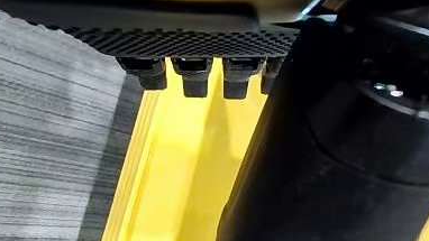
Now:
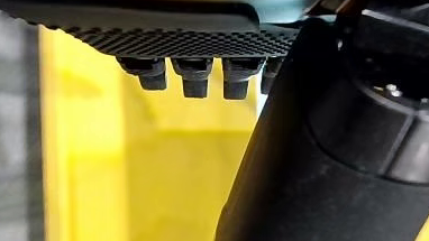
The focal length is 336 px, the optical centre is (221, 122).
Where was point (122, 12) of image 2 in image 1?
on the gripper
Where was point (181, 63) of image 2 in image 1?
on the gripper
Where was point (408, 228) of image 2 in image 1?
on the gripper
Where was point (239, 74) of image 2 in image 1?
on the gripper
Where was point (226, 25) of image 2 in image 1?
on the gripper
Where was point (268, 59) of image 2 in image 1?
on the gripper
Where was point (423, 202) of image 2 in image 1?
on the gripper
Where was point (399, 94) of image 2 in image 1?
on the gripper
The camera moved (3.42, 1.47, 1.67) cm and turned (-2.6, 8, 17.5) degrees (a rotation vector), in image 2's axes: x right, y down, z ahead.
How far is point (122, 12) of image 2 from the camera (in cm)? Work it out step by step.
Same point in image 1: it moves with the camera, so can't triangulate
Estimated depth ≈ 6.1 cm
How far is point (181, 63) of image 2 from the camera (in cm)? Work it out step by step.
Same point in image 1: it moves with the camera, so can't triangulate
Estimated depth ≈ 15.8 cm
